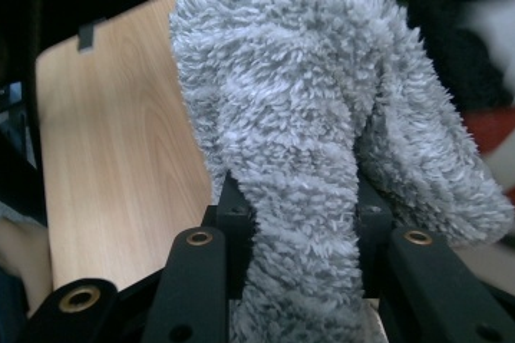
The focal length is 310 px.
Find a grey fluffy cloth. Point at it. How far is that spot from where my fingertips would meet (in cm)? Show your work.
Where the fingertips would meet: pixel (289, 190), depth ≈ 11.2 cm
Grey fluffy cloth: pixel (317, 98), depth ≈ 7.5 cm
Forward = object depth - fingertip depth = 7.5 - 11.2 = -3.7 cm
Right of the fingertips ≈ 0.4 cm
Down from the fingertips ≈ -2.4 cm
Straight-line distance = sqrt(forward^2 + right^2 + down^2) = sqrt((-3.7)^2 + 0.4^2 + (-2.4)^2) = 4.4 cm
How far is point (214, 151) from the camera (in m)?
0.091
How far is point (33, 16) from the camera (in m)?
0.292
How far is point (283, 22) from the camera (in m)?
0.074
